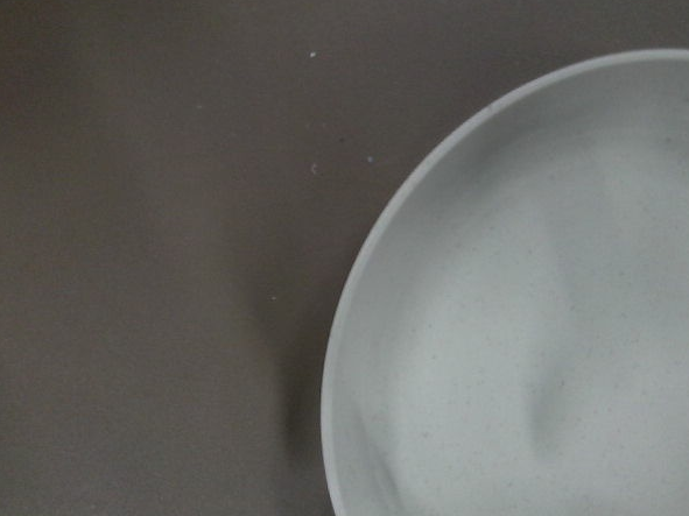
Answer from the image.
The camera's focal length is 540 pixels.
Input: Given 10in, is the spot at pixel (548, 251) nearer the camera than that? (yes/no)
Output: yes
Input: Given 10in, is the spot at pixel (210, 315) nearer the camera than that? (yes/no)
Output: yes
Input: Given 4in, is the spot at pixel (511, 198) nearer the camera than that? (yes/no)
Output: no
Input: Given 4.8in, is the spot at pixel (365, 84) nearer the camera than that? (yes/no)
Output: no
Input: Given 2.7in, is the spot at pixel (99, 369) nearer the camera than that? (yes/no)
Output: no
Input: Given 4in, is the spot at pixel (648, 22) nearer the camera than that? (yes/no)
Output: no
